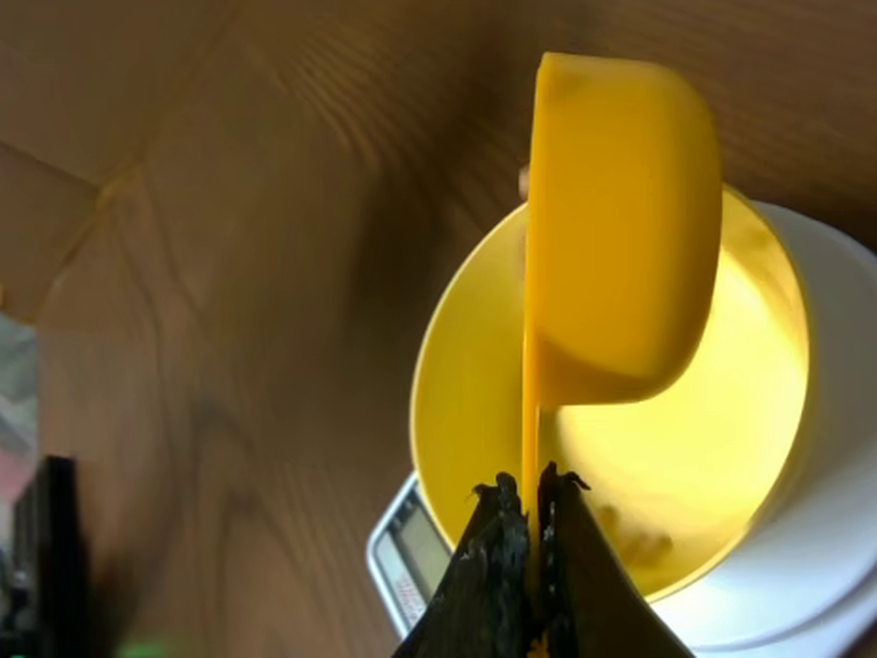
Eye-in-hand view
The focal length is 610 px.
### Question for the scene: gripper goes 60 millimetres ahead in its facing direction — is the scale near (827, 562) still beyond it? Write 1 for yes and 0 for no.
0

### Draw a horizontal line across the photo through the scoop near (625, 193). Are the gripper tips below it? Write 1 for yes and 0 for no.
1.

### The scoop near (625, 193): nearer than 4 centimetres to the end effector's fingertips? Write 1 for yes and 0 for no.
0

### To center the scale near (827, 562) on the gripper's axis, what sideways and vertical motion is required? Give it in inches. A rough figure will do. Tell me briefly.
You'd move 3 inches to the right and 2 inches down.

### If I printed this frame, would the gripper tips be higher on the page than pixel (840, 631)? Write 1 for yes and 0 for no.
1.

